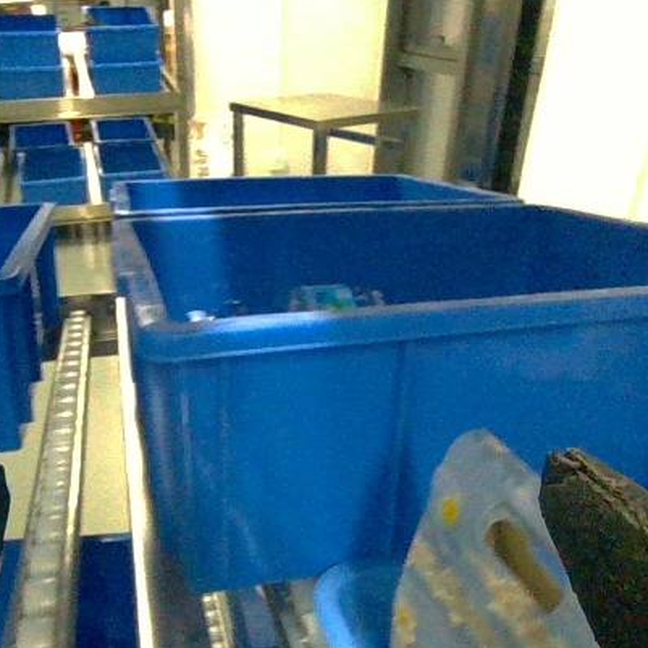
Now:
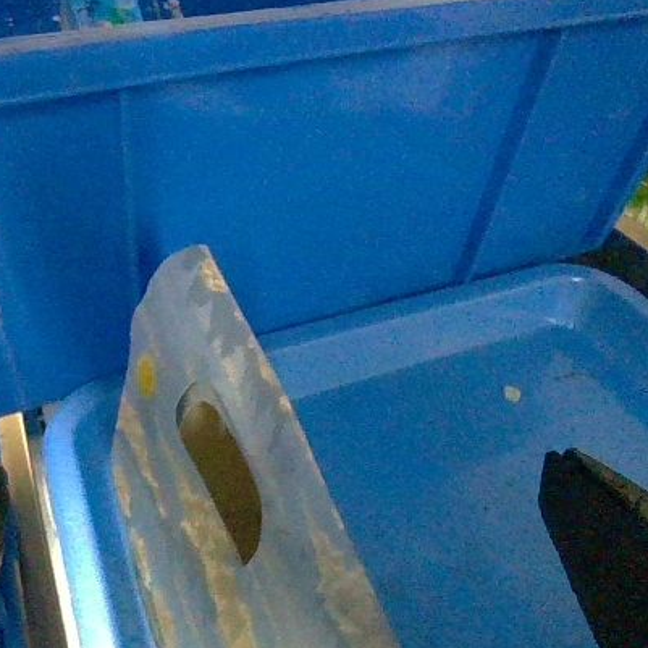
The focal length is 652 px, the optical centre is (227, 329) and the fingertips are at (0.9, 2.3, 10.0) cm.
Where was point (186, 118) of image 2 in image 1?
[442, 363]
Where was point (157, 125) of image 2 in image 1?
[424, 365]
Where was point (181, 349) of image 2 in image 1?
[481, 487]
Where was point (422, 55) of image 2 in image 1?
[601, 329]
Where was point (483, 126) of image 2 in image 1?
out of view
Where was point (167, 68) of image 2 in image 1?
[436, 330]
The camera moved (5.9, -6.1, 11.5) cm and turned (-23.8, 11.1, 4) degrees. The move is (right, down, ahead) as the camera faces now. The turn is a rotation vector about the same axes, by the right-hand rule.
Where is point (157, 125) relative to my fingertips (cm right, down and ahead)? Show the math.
Same point in image 1: (424, 365)
Lens distortion: small
With the camera's turn undone = (424, 365) rotated by (23.8, -11.1, -4) degrees = (292, 77)
Parallax in x = 292 - 157 = 135 px
Pixels from centre = 292 - 227 = 65 px
Depth = (focal length * move right - pixels from centre * move ahead) / parallax = (652 * 5.9 - 65 * 11.5) / 135 = (3846.8 - 747.5) / 135 = 3099.3 / 135 = 23.0 cm
Right of the camera = (x - centre x) * depth / focal length = (157 - 227) * 23.0 / 652 = -2.5 cm
Down from the camera = (y - centre y) * depth / focal length = (125 - 329) * 23.0 / 652 = -7.2 cm
From the fingertips = (right, down, depth) - fingertips = (-2.5, -7.2, 23.0) - (0.9, 2.3, 10.0) = (-3.4, -9.5, 13.0) cm
Between the fingers? no
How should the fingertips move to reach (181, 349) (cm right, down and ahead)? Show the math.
Same point in image 1: (481, 487)
Lens distortion: small
With the camera's turn undone = (481, 487) rotated by (23.8, -11.1, -4) degrees = (342, 197)
Parallax in x = 342 - 181 = 161 px
Pixels from centre = 342 - 227 = 115 px
Depth = (focal length * move right - pixels from centre * move ahead) / parallax = (652 * 5.9 - 115 * 11.5) / 161 = (3846.8 - 1322.5) / 161 = 2524.3 / 161 = 15.7 cm
Right of the camera = (x - centre x) * depth / focal length = (181 - 227) * 15.7 / 652 = -1.1 cm
Down from the camera = (y - centre y) * depth / focal length = (349 - 329) * 15.7 / 652 = 0.5 cm
From the fingertips = (right, down, depth) - fingertips = (-1.1, 0.5, 15.7) - (0.9, 2.3, 10.0) = (-2.0, -1.8, 5.7) cm
Between the fingers? no
